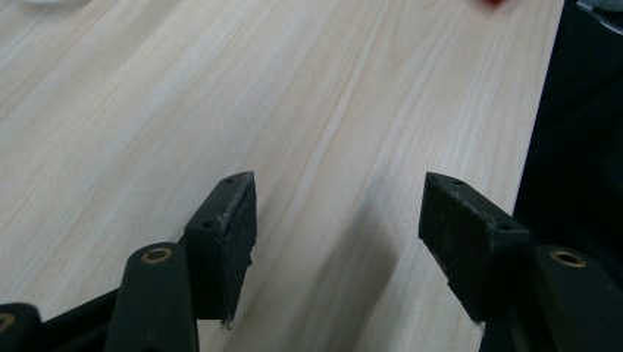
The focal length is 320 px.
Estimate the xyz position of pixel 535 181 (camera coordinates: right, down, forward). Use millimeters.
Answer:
(155, 3, 220)

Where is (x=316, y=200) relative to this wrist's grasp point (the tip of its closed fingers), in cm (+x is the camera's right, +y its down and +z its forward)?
(-0.8, 0.2, 0.9)

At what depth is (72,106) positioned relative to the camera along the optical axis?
0.120 m

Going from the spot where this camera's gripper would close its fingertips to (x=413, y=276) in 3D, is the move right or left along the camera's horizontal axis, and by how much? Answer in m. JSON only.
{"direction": "right", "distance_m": 0.028}

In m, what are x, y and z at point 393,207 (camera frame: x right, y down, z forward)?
(0.032, 0.012, 0.125)

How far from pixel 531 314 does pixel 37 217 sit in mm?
145

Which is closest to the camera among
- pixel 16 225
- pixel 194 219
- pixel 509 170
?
pixel 194 219

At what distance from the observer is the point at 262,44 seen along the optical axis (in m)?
0.139

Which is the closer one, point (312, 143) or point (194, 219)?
point (194, 219)

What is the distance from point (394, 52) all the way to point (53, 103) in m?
0.142

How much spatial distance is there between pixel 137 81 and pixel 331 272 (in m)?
0.106

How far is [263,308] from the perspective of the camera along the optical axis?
109 millimetres

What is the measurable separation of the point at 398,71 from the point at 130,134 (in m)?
0.116

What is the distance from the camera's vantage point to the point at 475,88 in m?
0.147

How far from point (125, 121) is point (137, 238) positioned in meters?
0.046

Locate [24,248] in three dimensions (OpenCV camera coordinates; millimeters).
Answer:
(-95, 24, 104)

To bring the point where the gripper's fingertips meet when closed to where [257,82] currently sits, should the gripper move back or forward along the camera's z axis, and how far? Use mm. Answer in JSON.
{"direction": "forward", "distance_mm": 20}

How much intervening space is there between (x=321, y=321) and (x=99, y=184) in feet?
0.304

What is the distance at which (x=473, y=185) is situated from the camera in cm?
13.2

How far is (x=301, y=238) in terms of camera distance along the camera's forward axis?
0.385 ft

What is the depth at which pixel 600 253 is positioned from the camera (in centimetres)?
19.5

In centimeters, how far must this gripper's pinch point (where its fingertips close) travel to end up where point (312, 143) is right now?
2.8

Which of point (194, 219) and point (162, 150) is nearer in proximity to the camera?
point (194, 219)

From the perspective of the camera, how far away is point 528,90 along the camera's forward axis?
0.151 m

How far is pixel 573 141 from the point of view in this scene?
223 mm

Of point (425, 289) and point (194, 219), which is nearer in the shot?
point (194, 219)

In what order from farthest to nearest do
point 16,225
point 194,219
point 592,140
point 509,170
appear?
point 592,140 → point 509,170 → point 16,225 → point 194,219
